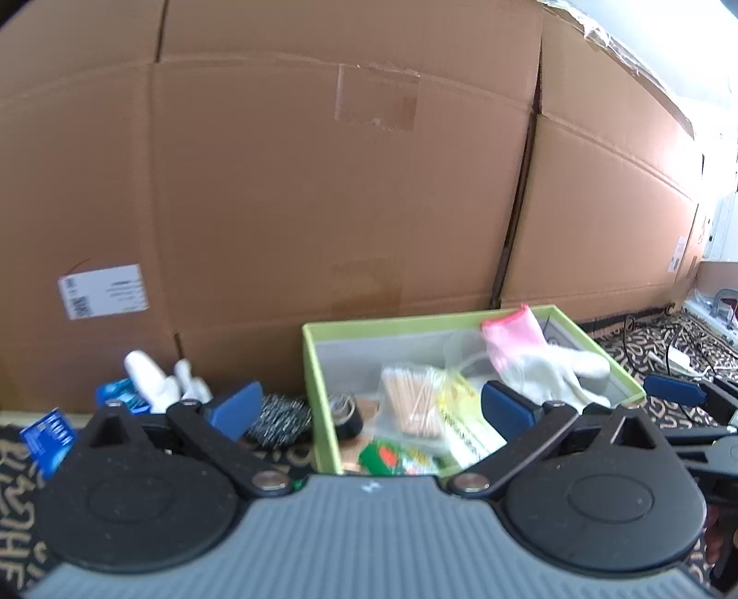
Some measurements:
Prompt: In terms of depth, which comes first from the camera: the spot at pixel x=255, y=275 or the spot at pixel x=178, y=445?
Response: the spot at pixel x=178, y=445

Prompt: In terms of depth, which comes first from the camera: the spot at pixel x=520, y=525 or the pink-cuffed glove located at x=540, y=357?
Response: the spot at pixel x=520, y=525

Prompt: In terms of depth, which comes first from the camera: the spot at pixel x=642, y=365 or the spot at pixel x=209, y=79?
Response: the spot at pixel x=209, y=79

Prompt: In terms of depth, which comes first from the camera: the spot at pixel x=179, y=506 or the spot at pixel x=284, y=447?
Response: the spot at pixel x=179, y=506

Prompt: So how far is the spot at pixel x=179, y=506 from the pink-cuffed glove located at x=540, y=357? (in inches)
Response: 12.5 inches

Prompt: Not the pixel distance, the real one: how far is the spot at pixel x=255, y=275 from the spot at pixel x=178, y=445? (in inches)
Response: 7.9 inches

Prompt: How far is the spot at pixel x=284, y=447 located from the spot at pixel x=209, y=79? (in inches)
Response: 11.9 inches

